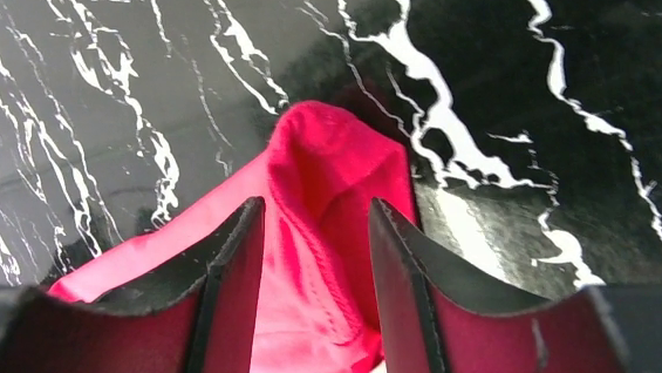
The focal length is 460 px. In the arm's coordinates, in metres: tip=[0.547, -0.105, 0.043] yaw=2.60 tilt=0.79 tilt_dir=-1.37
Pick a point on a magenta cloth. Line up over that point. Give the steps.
Magenta cloth: pixel (322, 165)
Spot straight below the gripper: (336, 193)
Offset right in the image ≈ -0.005 m
Offset up in the image ≈ 0.010 m
Image right, in the arm's axes = (cos(yaw), sin(yaw)) = (cos(2.60), sin(2.60)) = (-0.857, 0.516)
Image up, in the arm's axes = (-sin(yaw), cos(yaw)) = (-0.516, -0.857)
Move = offset right × image right + offset up × image up = -0.005 × (-0.857, 0.516) + 0.010 × (-0.516, -0.857) = (-0.001, -0.011) m
New position = tip + move = (0.547, -0.105) + (-0.001, -0.011) = (0.546, -0.116) m
Length of the move = √((-0.001)² + (-0.011)²) = 0.011 m
Lined up already (within 0.02 m)? 0.011 < 0.02, so yes
